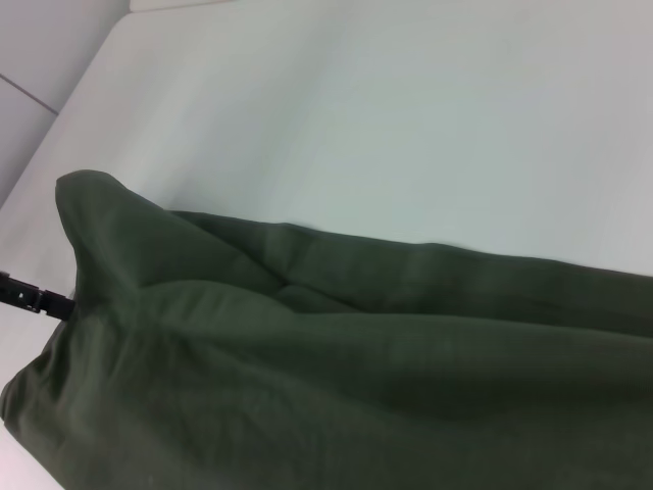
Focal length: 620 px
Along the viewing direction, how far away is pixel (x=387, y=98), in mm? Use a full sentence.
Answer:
In camera coordinates, pixel (x=387, y=98) has a depth of 434mm.
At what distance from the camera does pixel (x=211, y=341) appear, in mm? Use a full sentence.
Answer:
The camera is separated from pixel (x=211, y=341) by 393mm.
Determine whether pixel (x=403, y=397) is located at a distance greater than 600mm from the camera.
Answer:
no
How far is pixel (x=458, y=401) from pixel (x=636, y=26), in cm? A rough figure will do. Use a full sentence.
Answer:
The straight-line distance between pixel (x=458, y=401) and pixel (x=636, y=26) is 23cm.
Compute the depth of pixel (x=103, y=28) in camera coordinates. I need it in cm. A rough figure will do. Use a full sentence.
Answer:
Pixel (x=103, y=28) appears at a camera distance of 83cm.
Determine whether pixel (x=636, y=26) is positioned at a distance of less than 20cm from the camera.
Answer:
no
